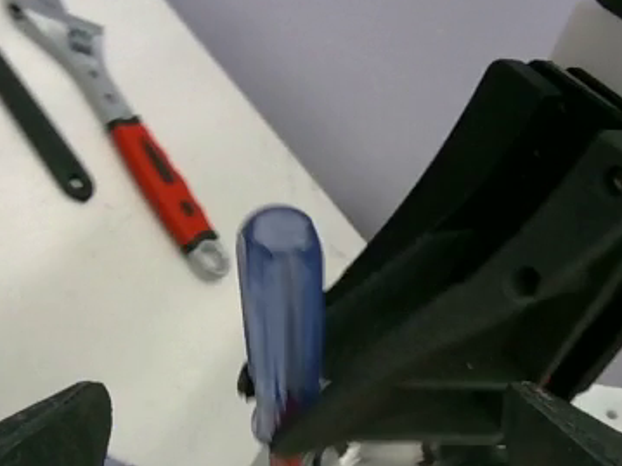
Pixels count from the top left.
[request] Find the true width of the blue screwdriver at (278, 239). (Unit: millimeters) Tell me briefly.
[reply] 20 mm
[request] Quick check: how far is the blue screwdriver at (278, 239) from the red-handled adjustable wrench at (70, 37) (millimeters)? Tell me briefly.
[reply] About 407 mm apart.
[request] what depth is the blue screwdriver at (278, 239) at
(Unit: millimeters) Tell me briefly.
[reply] Around 152 mm.
